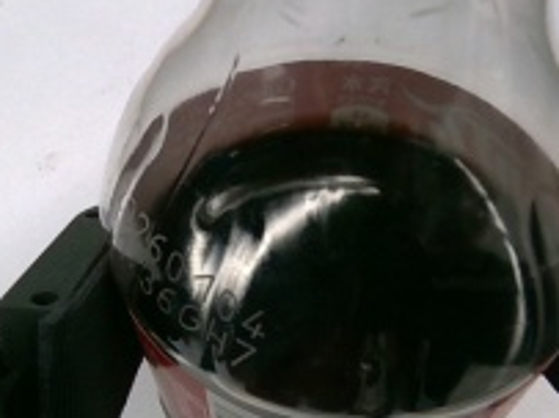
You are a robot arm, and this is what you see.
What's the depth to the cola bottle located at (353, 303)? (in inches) Looks like 2.5 inches.
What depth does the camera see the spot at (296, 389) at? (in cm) Estimated at 6.4 centimeters.
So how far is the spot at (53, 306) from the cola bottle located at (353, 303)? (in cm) About 3.8 centimeters apart.
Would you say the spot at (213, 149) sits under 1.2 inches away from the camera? no
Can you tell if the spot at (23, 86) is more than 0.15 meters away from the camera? yes
